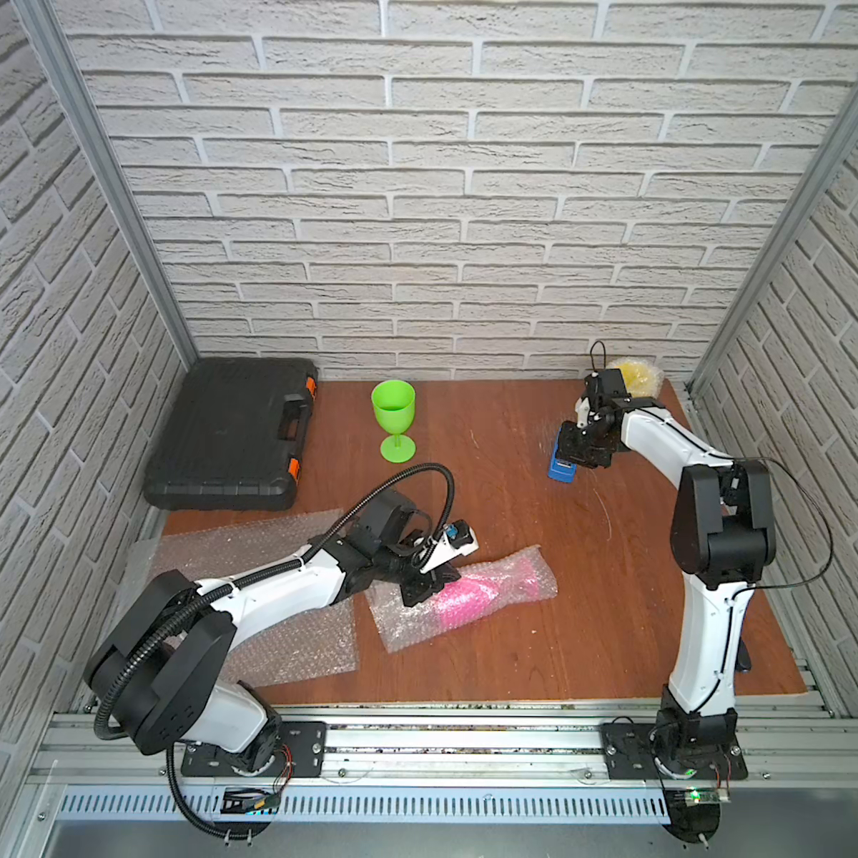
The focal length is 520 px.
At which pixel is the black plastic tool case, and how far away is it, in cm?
(232, 433), 103.3 cm
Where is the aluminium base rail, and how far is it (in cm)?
(541, 768), 74.7 cm
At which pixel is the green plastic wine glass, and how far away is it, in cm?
(393, 400), 100.9 cm
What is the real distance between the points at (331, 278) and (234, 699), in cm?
78.0
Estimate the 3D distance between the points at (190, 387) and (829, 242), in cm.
123.8
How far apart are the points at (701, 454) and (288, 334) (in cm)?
87.6
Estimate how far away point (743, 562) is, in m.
0.579
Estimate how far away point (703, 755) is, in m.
0.692
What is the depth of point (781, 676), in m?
0.830
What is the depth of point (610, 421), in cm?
78.4
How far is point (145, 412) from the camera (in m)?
1.025
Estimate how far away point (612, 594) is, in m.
0.916
